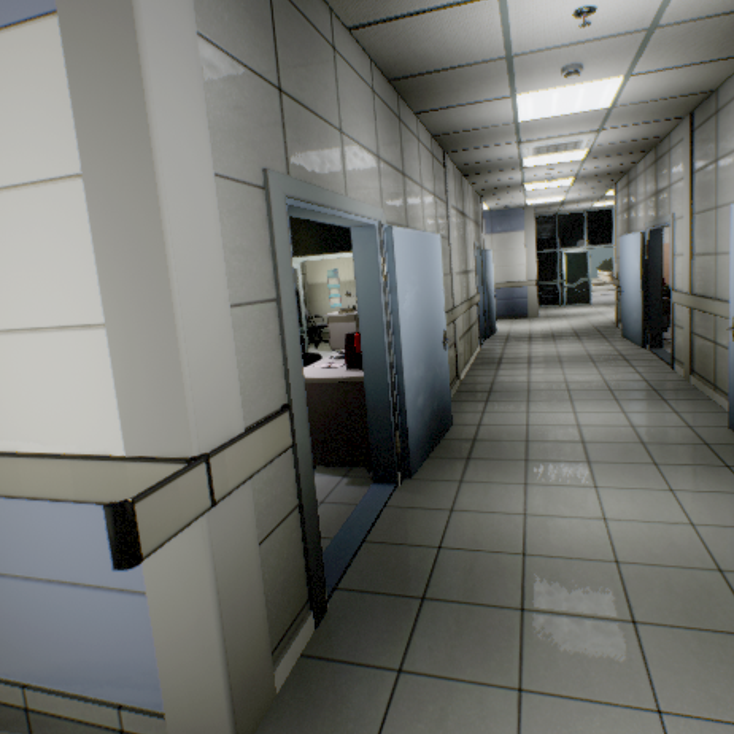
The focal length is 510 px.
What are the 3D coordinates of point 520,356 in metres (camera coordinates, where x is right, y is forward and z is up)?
(2.81, 9.22, 0.21)

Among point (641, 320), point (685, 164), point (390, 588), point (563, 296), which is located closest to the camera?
point (390, 588)

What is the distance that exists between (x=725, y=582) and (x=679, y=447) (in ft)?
6.68

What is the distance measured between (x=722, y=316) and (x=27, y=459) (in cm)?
593

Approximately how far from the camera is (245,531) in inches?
78.1

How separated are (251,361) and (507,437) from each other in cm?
356

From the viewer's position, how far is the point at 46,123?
5.50ft

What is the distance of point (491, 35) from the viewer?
3.45m

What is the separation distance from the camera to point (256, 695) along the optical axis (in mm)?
2045

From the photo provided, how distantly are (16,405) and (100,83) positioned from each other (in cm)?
121

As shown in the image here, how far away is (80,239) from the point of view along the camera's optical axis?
1.73 m

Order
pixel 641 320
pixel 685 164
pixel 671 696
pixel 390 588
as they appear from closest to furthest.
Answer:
pixel 671 696, pixel 390 588, pixel 685 164, pixel 641 320

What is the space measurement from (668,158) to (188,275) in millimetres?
7678

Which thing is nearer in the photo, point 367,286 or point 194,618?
point 194,618

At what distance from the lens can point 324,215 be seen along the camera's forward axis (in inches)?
115

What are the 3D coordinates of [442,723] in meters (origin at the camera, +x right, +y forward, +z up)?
(0.29, 1.99, -1.34)

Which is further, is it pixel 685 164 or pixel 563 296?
pixel 563 296

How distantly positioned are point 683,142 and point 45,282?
7127mm

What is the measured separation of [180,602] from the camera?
186 centimetres

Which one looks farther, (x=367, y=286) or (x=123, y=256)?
(x=367, y=286)

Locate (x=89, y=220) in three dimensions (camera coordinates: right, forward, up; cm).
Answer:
(-91, 166, 48)

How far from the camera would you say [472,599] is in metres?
2.68

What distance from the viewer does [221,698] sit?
1.89m
